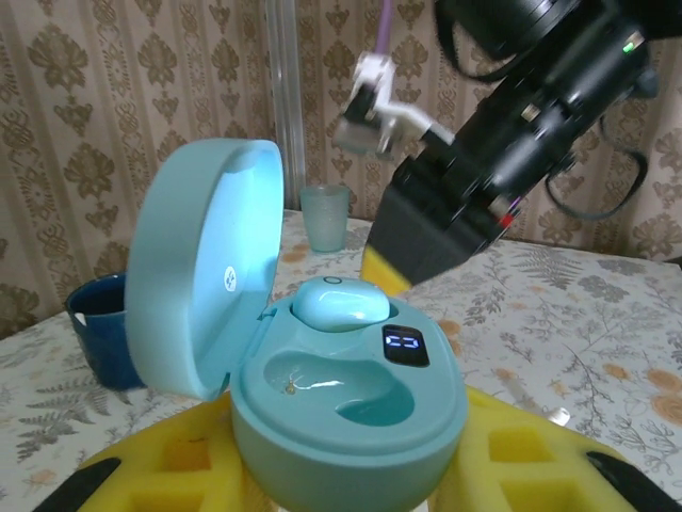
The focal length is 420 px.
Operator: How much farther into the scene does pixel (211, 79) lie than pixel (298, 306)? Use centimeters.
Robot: 61.1
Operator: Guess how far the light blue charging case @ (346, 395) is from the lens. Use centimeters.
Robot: 7.1
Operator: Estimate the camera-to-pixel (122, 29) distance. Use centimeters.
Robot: 55.0
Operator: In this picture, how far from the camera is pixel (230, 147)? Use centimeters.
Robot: 6.1
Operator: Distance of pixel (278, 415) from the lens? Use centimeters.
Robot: 5.7
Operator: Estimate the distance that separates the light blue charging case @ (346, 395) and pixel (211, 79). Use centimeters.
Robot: 74.1
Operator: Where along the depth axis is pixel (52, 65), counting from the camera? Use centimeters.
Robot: 48.5
